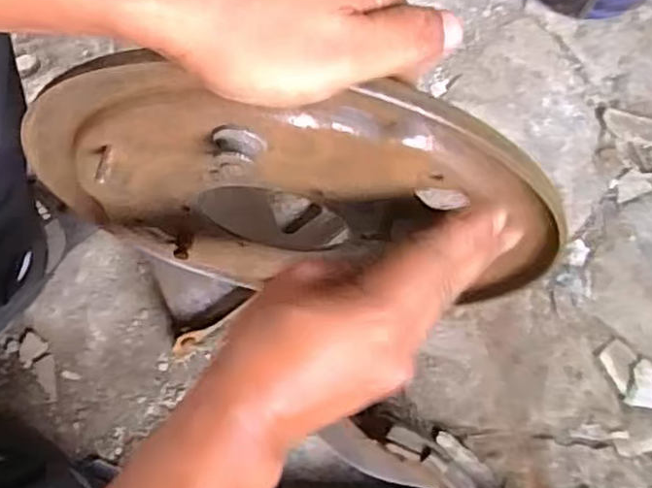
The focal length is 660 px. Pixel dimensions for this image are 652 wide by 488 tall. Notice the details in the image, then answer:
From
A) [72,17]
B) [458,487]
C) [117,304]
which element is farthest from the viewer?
[117,304]

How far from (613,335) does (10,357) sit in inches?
22.10

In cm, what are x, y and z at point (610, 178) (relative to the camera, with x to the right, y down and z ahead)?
(27.2, -7.0, 70.6)

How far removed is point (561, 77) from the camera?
0.691 m

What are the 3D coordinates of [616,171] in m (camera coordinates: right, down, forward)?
(0.278, -0.077, 0.707)

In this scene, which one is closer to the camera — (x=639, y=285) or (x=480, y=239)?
(x=480, y=239)

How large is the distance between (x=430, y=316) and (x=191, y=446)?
0.117 m

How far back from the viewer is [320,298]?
0.984ft

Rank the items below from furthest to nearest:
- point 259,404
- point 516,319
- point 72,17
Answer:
point 516,319 → point 259,404 → point 72,17

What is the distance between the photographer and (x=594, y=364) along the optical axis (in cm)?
67.7

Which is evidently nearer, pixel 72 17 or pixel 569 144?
pixel 72 17

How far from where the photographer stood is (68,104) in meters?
0.332

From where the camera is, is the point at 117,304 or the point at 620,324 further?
the point at 620,324

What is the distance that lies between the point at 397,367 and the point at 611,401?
43.8 centimetres

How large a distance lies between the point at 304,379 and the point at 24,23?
0.187 metres

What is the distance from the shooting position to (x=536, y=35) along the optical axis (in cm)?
70.3

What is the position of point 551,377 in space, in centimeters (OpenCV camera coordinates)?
(19.7, 11.7, 66.8)

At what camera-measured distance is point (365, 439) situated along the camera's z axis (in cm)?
58.6

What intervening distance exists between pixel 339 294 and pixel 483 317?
0.394 meters

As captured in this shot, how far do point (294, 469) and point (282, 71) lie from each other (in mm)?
460

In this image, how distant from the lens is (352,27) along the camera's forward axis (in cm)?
22.5

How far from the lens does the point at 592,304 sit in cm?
68.3

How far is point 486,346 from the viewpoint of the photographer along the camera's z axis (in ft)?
2.178
